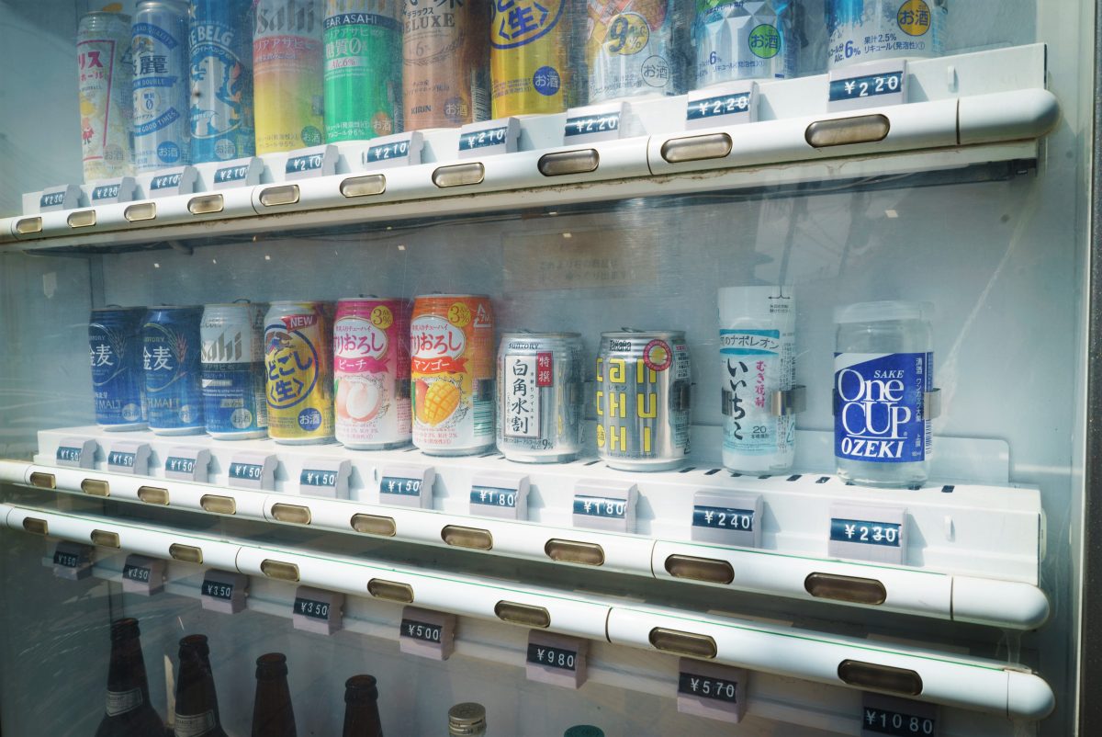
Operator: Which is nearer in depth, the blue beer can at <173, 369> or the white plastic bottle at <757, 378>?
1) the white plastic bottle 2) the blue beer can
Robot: 1)
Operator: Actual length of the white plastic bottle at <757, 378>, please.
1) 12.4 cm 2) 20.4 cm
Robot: 1)
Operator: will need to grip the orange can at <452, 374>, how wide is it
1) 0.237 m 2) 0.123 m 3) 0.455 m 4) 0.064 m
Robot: 4)
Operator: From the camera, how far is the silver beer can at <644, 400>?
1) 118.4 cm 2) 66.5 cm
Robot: 2)
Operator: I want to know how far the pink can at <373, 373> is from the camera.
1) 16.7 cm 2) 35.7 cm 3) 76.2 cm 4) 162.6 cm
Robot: 3)
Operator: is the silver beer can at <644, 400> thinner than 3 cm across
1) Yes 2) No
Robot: 2)
